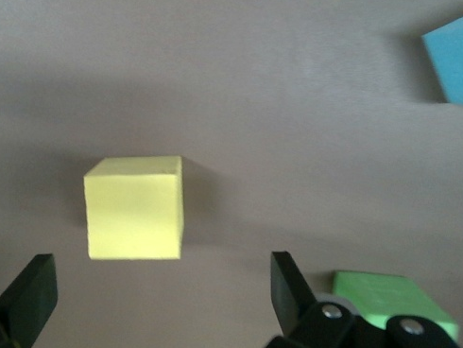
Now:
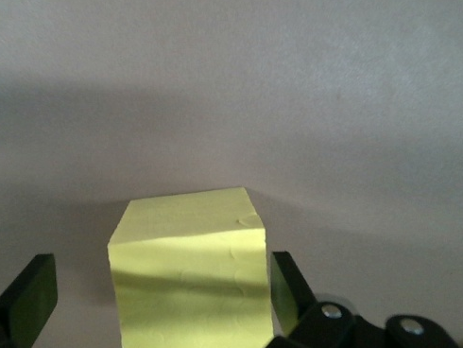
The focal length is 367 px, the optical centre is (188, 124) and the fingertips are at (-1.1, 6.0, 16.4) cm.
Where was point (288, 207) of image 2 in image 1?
[209, 172]
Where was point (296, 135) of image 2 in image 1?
[218, 124]
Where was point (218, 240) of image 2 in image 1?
[149, 179]
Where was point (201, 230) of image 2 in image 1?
[141, 173]
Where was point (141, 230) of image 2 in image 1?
[106, 171]
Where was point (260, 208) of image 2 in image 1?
[189, 170]
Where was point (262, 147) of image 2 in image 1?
[195, 129]
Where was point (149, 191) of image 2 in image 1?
[118, 153]
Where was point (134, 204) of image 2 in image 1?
[106, 160]
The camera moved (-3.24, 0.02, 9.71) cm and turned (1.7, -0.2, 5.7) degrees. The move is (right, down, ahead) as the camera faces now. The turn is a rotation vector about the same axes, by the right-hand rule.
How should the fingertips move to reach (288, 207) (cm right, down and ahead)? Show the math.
Match in image 1: (209, 172)
Lens distortion: small
Without the rotation = (209, 172) rotated by (-1.7, 0.2, -5.7) degrees = (216, 181)
Shift in x = 216 - 288 = -72 px
Pixels from centre = 216 - 188 = 28 px
Depth = (focal length * move right - pixels from centre * move ahead) / shift = (367 * (-3.24) - 28 * 9.71) / (-72) = (-1189.08 - 271.88) / (-72) = -1460.96 / (-72) = 20.3 cm
Right of the camera = (x - centre x) * depth / focal length = (288 - 188) * 20.3 / 367 = 5.5 cm
Down from the camera = (y - centre y) * depth / focal length = (207 - 124) * 20.3 / 367 = 4.6 cm
From the fingertips = (right, down, depth) - fingertips = (5.5, 4.6, 20.3) - (-1.1, 6.0, 16.4) = (6.6, -1.4, 3.9) cm
Is that point where the fingertips would close? no
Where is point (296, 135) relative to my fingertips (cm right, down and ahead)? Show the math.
Match in image 1: (218, 124)
Lens distortion: small
Without the rotation = (218, 124) rotated by (-1.7, 0.2, -5.7) degrees = (220, 132)
Shift in x = 220 - 296 = -76 px
Pixels from centre = 220 - 188 = 32 px
Depth = (focal length * move right - pixels from centre * move ahead) / shift = (367 * (-3.24) - 32 * 9.71) / (-76) = (-1189.08 - 310.72) / (-76) = -1499.8 / (-76) = 19.7 cm
Right of the camera = (x - centre x) * depth / focal length = (296 - 188) * 19.7 / 367 = 5.8 cm
Down from the camera = (y - centre y) * depth / focal length = (135 - 124) * 19.7 / 367 = 0.6 cm
From the fingertips = (right, down, depth) - fingertips = (5.8, 0.6, 19.7) - (-1.1, 6.0, 16.4) = (6.9, -5.4, 3.3) cm
Is that point where the fingertips would close? no
